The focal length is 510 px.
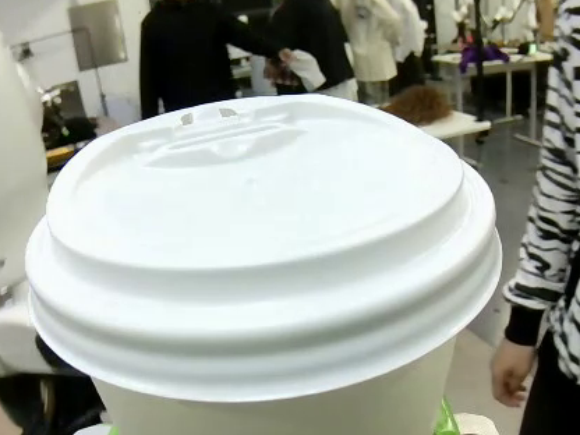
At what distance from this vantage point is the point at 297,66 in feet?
9.745

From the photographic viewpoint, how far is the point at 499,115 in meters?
5.256

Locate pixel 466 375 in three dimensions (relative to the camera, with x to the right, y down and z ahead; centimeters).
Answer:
(73.8, 64.2, 194.8)

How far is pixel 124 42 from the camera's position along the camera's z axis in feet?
19.234

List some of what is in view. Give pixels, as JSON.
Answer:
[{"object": "lid", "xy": [260, 216]}]

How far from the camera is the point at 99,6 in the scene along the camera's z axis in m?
5.574

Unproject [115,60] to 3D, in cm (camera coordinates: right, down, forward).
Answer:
(-213.6, -197.3, 584.9)

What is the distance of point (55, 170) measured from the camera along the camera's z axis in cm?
194.8

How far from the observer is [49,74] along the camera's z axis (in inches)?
216.34

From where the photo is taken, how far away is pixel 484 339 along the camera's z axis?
2125 mm

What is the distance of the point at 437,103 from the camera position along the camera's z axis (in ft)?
6.572
